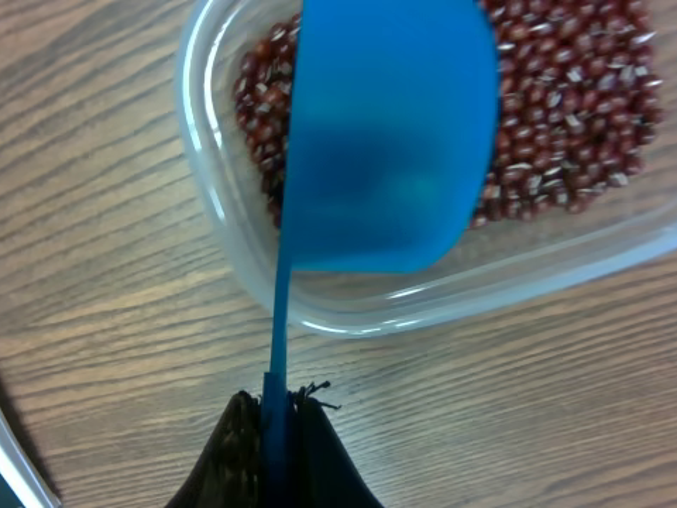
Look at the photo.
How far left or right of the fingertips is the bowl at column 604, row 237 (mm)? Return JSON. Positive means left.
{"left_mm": -99}
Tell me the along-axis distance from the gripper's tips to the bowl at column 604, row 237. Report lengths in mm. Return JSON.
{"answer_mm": 60}
